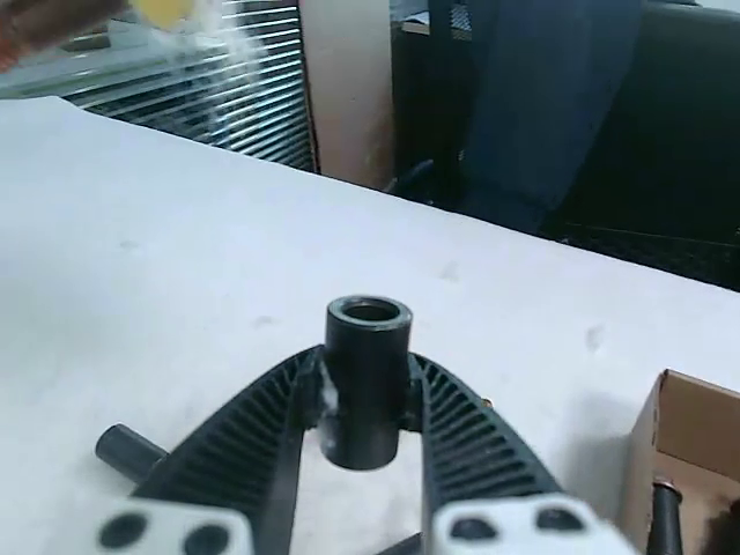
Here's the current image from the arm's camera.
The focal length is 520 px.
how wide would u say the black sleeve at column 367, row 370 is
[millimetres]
20mm
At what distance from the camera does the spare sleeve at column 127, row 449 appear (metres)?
0.235m
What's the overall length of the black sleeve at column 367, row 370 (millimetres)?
41mm
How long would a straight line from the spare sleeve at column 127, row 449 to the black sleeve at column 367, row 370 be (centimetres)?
17.3cm
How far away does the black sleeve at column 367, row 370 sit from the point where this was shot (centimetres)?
11.5cm
